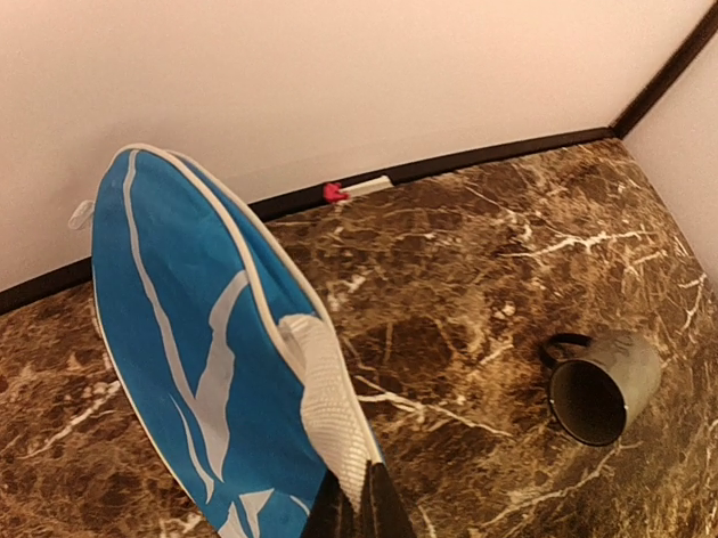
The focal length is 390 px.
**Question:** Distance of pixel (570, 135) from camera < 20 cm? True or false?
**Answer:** false

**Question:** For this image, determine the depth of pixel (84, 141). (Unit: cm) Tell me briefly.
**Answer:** The estimated depth of pixel (84, 141) from the camera is 22.0 cm.

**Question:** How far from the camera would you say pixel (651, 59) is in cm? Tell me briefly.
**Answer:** Pixel (651, 59) sits 45.5 cm from the camera.

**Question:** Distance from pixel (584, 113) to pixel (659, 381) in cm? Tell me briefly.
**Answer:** The distance separating pixel (659, 381) and pixel (584, 113) is roughly 44.4 cm.

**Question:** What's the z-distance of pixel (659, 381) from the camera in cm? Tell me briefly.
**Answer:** The depth of pixel (659, 381) is 29.1 cm.

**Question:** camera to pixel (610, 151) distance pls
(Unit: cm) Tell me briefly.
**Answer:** Seen from the camera, pixel (610, 151) lies at a depth of 55.6 cm.

